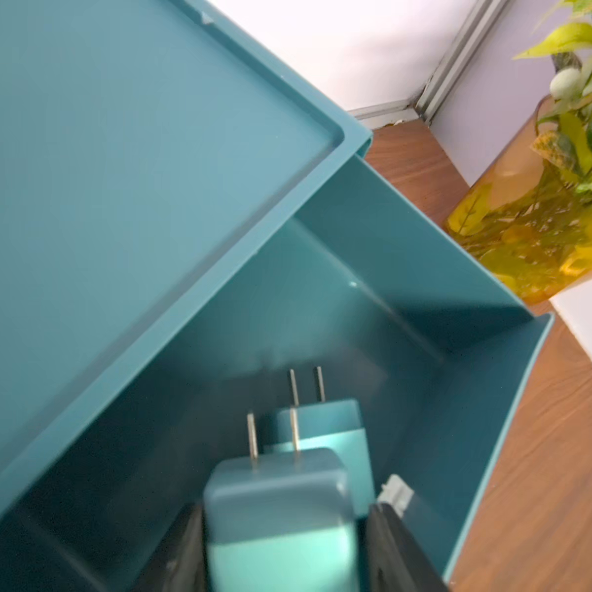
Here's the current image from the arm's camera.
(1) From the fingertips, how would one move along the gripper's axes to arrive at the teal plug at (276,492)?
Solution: left: 0.5 centimeters, up: 1.4 centimeters, back: 0.9 centimeters
